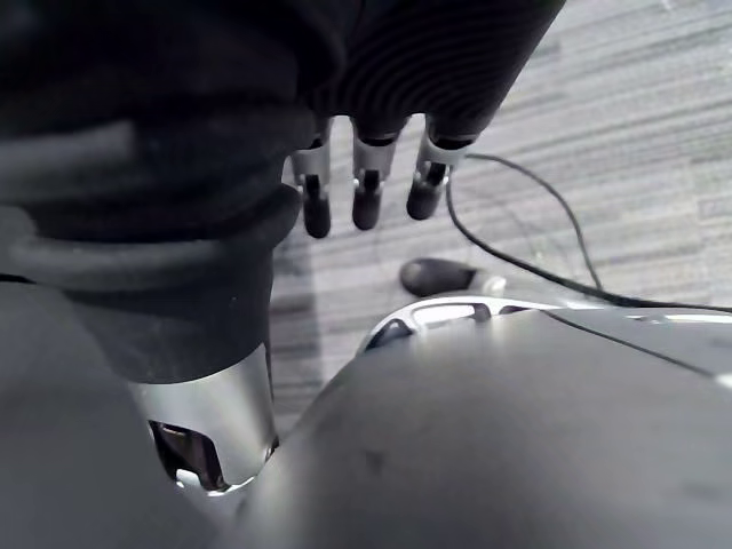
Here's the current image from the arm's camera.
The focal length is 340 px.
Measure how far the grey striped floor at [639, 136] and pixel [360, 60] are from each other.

Just about 62.5 centimeters.

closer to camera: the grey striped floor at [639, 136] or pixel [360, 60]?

Pixel [360, 60].

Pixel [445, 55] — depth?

The camera is 7.1 centimeters from pixel [445, 55].

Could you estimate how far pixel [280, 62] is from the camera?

Close to 4.8 centimeters.

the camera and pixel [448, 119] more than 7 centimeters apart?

Yes

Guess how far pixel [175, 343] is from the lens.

I'd estimate 6.4 centimeters.

